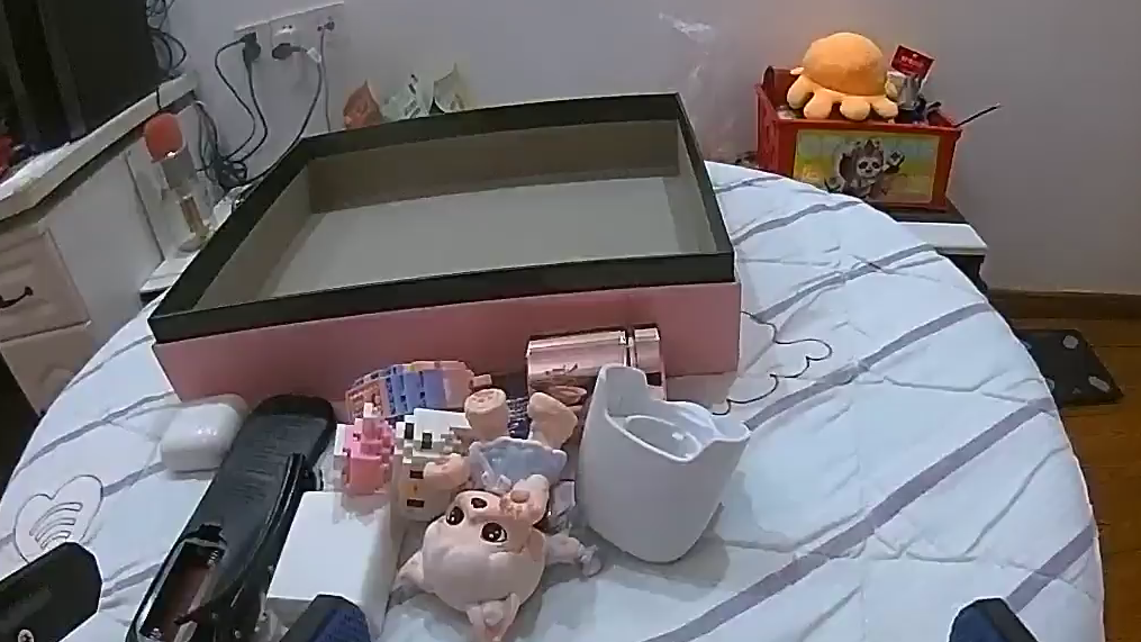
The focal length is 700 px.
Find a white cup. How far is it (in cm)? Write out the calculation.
Location: (658, 471)
Endpoints: (606, 540), (679, 403)
Size in the image = sqrt((679 - 606)^2 + (540 - 403)^2) = 155 px
Actual size ≈ 5.2 cm
Distance from the camera = focal length * actual size / size in the image = 700 * 5.2 / 155 = 23.5 cm
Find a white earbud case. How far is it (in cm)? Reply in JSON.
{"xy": [202, 434], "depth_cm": 26.7}
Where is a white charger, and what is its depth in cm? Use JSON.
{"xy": [337, 544], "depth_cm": 22.1}
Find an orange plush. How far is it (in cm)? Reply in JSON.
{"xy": [844, 73], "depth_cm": 100.7}
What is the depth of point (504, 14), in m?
1.09
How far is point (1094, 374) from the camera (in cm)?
137.6
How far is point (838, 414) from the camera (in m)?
0.29
